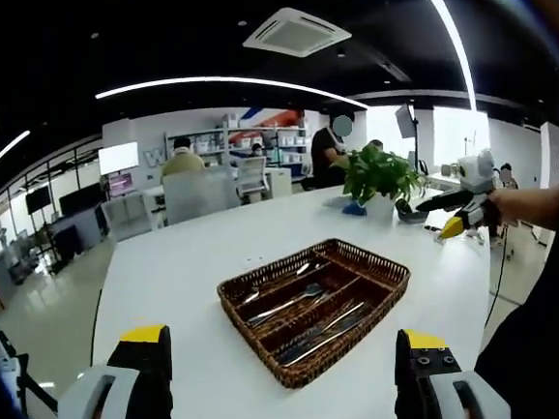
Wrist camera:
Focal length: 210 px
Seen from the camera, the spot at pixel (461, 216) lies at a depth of 9.1 in.
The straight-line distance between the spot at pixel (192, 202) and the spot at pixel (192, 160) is 35.9 in.
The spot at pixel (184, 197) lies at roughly 45.6 in from the camera.
